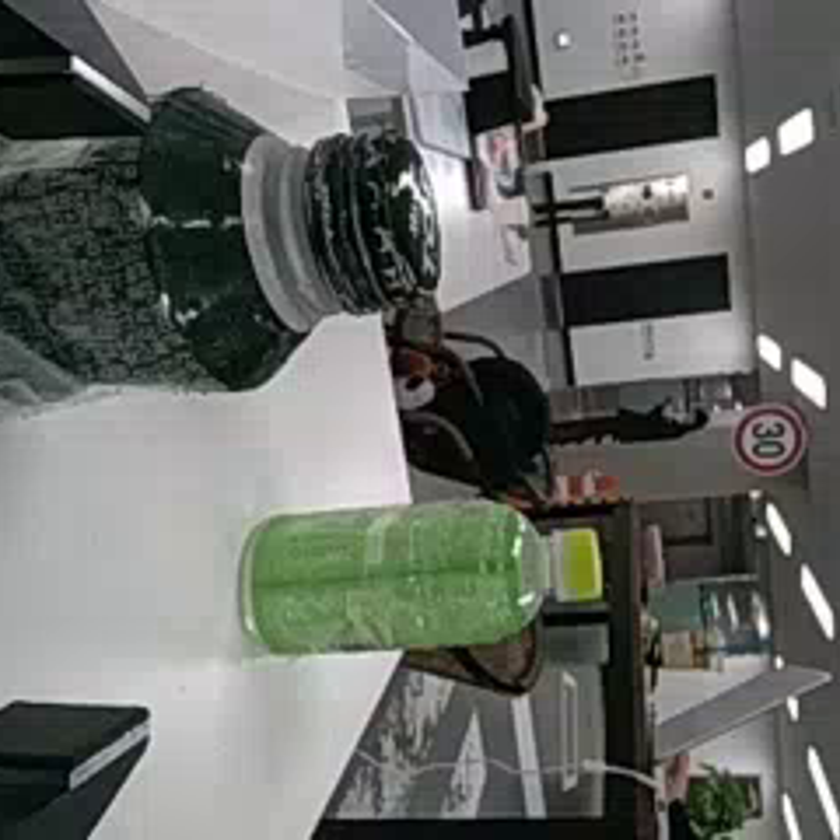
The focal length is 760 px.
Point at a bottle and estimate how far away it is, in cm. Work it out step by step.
Position in the image: (127, 260)
Endpoints: (139, 139), (171, 389)
Size in pixels = sqrt((171 - 139)^2 + (389 - 139)^2) = 252 px
Actual size: about 4.9 cm
Distance from the camera = focal length * actual size / size in pixels = 760 * 4.9 / 252 = 14.8 cm
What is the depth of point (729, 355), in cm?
696.4
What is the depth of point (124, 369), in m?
0.155
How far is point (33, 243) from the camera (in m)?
0.142
